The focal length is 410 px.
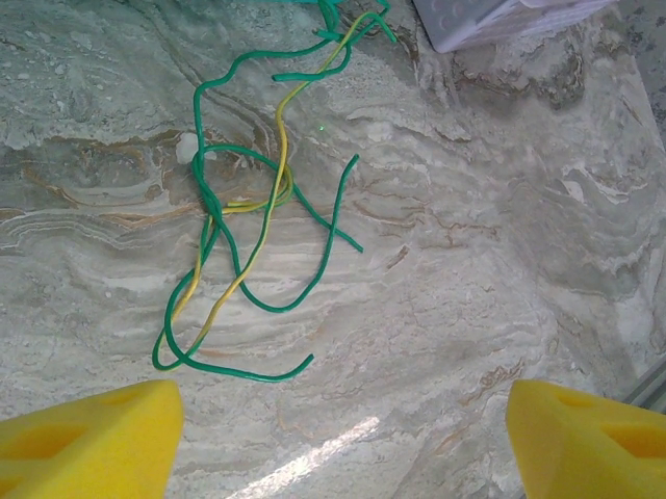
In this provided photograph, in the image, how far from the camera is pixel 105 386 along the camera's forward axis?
0.189 meters

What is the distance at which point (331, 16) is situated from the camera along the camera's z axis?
290mm

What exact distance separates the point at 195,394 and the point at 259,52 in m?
0.205

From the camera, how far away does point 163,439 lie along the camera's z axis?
3.41 inches

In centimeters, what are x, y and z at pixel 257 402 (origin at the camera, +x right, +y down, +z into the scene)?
(-4.4, 8.3, 22.2)

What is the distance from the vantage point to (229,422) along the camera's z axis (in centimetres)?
21.3

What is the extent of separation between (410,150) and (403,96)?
4.4 cm

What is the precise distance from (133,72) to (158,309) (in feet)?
0.421

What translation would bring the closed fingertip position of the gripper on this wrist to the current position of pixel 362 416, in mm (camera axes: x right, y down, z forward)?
(14, 68, 159)

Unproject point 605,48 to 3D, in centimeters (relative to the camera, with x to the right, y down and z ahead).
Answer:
(32.2, -24.3, 48.6)

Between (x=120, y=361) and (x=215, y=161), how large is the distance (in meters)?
0.116

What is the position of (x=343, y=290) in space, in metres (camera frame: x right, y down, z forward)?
(0.004, 0.026, 0.259)

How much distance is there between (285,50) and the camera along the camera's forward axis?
0.267 m

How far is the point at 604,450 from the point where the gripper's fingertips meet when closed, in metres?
0.050

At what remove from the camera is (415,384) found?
0.274 meters

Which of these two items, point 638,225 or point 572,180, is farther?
point 638,225

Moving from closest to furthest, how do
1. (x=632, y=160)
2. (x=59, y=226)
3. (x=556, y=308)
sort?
(x=59, y=226) < (x=556, y=308) < (x=632, y=160)

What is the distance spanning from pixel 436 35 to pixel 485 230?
0.162m

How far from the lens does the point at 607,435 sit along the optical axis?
0.067m

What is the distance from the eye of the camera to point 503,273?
0.334m

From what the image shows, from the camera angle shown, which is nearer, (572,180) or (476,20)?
(476,20)

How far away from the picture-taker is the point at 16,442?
0.066 meters

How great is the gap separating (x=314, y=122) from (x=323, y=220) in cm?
6.8

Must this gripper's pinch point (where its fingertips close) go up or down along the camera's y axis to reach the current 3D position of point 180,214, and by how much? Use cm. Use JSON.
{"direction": "up", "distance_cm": 5.4}

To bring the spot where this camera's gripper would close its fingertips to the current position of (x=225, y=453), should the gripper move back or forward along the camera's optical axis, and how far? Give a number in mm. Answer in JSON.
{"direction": "forward", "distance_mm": 117}

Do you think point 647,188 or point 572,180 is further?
point 647,188

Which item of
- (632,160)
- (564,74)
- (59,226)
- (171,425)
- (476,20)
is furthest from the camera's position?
(632,160)
